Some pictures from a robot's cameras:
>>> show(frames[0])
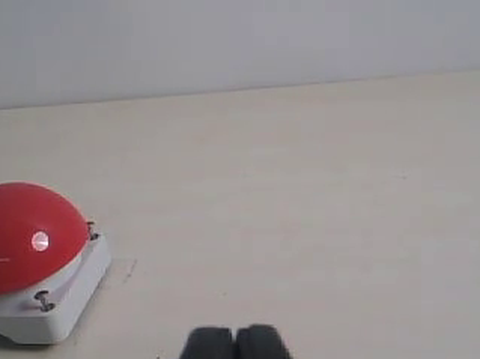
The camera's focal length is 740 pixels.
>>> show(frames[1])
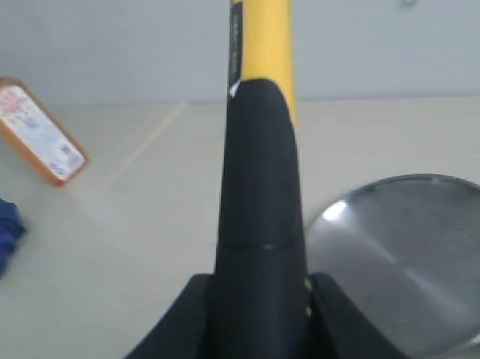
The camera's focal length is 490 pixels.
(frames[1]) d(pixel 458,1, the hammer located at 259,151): 500mm
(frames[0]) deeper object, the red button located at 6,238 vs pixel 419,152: Pixel 419,152
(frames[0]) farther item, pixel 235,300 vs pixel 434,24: Pixel 434,24
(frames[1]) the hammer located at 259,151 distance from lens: 109mm
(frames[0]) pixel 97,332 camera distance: 423mm
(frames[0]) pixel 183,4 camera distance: 676mm
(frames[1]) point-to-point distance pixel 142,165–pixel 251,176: 780mm
